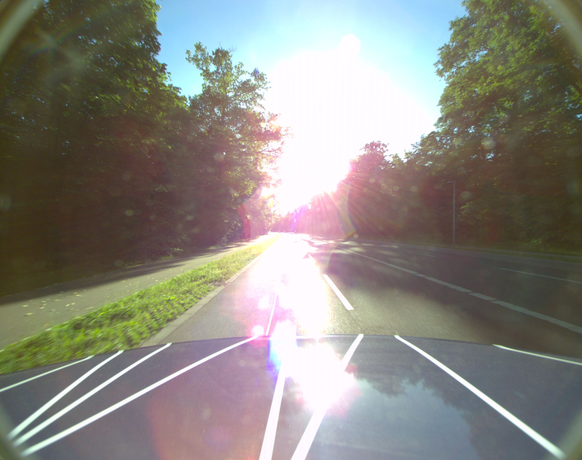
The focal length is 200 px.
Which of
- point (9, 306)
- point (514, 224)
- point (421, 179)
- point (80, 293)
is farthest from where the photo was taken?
point (421, 179)

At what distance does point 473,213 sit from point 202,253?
24193 millimetres

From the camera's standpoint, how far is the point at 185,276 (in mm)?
7421

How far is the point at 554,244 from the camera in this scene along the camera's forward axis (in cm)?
1191

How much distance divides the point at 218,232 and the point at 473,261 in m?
19.1

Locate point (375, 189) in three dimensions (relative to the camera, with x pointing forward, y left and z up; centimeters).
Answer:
(3397, -1384, 710)

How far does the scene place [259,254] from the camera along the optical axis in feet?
46.7

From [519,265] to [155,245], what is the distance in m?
16.3

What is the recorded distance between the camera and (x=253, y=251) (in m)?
15.2

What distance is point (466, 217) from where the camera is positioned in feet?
64.6

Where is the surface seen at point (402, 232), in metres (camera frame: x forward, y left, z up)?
(28.58, -15.49, -0.09)

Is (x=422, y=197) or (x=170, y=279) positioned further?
(x=422, y=197)

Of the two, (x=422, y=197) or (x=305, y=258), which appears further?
(x=422, y=197)

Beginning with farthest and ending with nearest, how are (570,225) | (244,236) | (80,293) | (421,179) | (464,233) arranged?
(244,236) → (421,179) → (464,233) → (570,225) → (80,293)

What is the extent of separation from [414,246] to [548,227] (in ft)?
24.8

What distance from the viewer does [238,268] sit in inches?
360

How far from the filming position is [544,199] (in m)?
12.7

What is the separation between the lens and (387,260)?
10126mm

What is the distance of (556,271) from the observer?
21.9 feet

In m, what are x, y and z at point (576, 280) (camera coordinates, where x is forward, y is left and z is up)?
(5.72, -7.95, -1.34)

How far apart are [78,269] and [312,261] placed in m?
9.93

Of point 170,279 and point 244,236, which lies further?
point 244,236

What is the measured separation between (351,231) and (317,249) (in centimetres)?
3817
